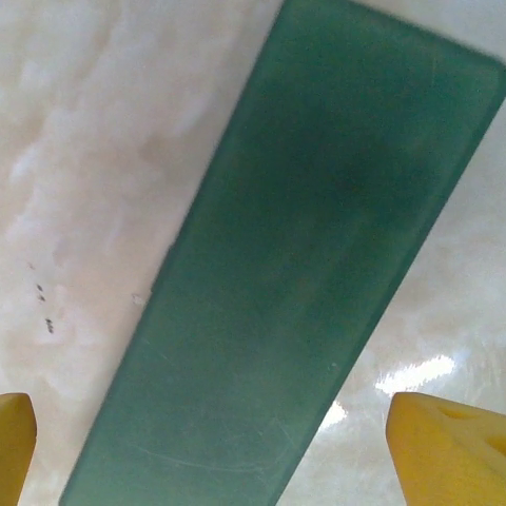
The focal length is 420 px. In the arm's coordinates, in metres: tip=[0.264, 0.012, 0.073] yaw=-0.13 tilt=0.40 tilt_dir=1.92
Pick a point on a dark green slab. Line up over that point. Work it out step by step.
Dark green slab: at (364, 113)
Spot straight below the gripper: (243, 334)
Error right in the picture ≈ 0.041 m
Error up in the picture ≈ 0.080 m
Picture right, in the arm's axes = (cos(yaw), sin(yaw)) = (cos(-0.13), sin(-0.13)) = (0.992, -0.130)
Picture up, in the arm's axes = (-sin(yaw), cos(yaw)) = (0.130, 0.992)
Move = error right · picture right + error up · picture up = 0.041 · (0.992, -0.130) + 0.080 · (0.130, 0.992) = (0.051, 0.074) m
Target = tip + move = (0.264, 0.012) + (0.051, 0.074) = (0.315, 0.086) m
Length of the move = √(0.051² + 0.074²) = 0.090 m
Lined up already (within 0.02 m)? 0.090 ≥ 0.02, so no
